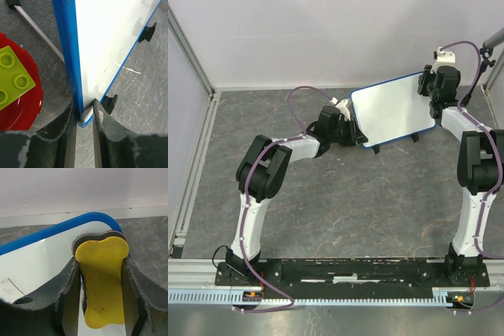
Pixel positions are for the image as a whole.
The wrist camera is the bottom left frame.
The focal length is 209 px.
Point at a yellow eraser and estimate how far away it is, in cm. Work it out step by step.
Location: (101, 290)
Edges: (99, 235), (113, 323)
Apparent size = sqrt((113 - 99)^2 + (323 - 235)^2) = 89 px
Real size ≈ 6.2 cm
Distance = focal length * real size / apparent size = 209 * 6.2 / 89 = 14.6 cm
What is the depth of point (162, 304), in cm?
6.8
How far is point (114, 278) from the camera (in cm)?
13.7
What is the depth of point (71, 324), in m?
0.08
